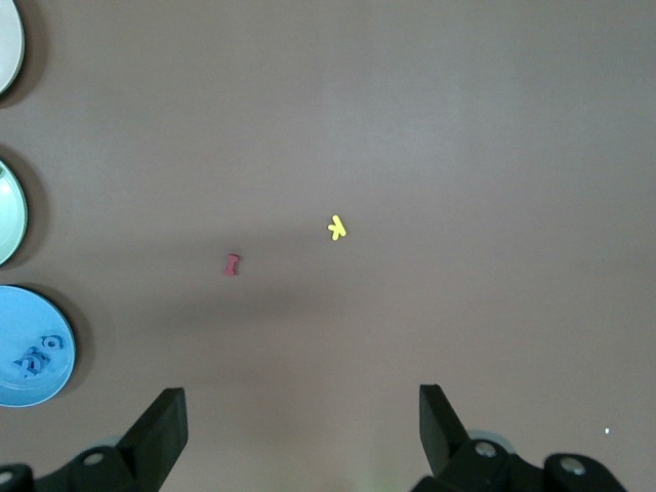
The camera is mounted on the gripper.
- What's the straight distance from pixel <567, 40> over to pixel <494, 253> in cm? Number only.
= 31.3
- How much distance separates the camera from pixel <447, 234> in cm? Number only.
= 59.4
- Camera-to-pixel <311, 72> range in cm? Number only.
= 55.8
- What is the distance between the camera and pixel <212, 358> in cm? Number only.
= 63.1
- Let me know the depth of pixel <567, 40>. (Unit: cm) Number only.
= 54.7
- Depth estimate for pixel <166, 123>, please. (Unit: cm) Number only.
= 57.2
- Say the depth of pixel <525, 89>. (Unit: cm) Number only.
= 55.9
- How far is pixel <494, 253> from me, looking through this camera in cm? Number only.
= 59.9
